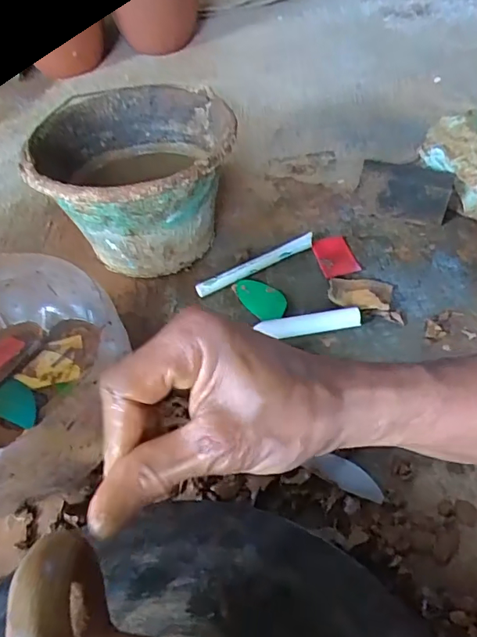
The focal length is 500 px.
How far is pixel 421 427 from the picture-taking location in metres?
0.24

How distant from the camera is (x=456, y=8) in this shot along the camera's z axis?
1.24m

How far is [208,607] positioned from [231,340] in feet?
0.63

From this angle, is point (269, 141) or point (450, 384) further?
point (269, 141)

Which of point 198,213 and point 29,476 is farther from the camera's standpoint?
point 198,213

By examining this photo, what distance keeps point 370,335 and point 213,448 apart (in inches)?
15.08

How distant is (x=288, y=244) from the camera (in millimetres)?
650

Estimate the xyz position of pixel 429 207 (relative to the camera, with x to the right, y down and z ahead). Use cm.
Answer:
(24.9, -14.4, 64.9)

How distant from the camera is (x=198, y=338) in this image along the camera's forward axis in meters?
0.22

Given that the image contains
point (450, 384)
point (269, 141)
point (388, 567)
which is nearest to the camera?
point (450, 384)

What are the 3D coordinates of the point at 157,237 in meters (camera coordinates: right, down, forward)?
(-0.096, -0.096, 0.593)

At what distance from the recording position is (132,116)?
2.278 ft

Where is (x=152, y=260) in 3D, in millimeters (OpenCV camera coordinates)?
(-108, -72, 627)

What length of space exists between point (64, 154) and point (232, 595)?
22.66 inches

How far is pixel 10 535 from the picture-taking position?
0.45 m

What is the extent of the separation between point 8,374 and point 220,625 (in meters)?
0.35

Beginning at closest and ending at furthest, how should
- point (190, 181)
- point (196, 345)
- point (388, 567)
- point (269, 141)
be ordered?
point (196, 345) → point (388, 567) → point (190, 181) → point (269, 141)

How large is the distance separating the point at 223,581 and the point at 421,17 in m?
1.43

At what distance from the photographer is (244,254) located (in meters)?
0.65

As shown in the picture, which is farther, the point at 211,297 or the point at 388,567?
the point at 211,297

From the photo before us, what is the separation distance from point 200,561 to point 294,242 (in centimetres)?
42.3

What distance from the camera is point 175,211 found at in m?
0.56

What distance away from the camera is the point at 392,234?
662mm
